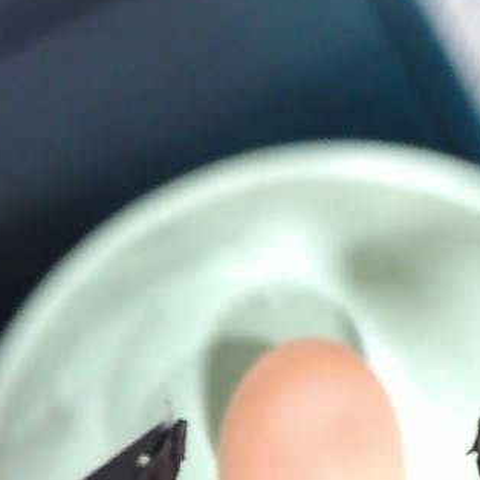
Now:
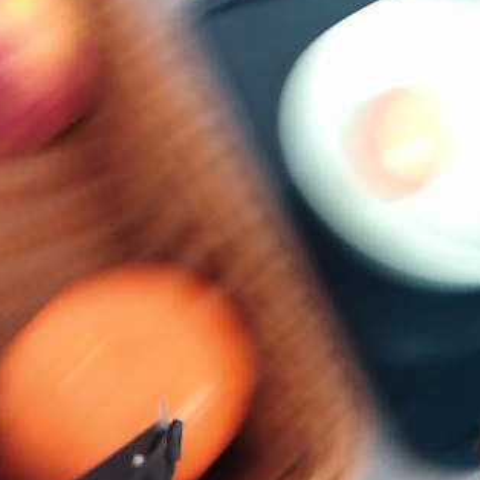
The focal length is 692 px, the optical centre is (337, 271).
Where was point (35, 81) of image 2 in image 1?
out of view
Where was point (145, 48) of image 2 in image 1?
out of view
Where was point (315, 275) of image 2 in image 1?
out of view
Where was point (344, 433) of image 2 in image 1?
out of view
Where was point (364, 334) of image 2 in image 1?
out of view
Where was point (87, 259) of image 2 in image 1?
out of view
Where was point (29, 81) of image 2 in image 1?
out of view
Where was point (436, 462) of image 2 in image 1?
out of view
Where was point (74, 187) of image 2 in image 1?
out of view
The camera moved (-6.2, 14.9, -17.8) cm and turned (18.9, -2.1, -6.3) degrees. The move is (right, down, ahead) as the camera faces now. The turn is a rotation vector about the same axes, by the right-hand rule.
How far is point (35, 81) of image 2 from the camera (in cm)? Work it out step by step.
Same point in image 1: out of view, so can't triangulate
Estimated depth ~ 26.3 cm
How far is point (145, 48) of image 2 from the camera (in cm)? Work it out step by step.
Same point in image 1: out of view, so can't triangulate
Estimated depth ~ 27.5 cm
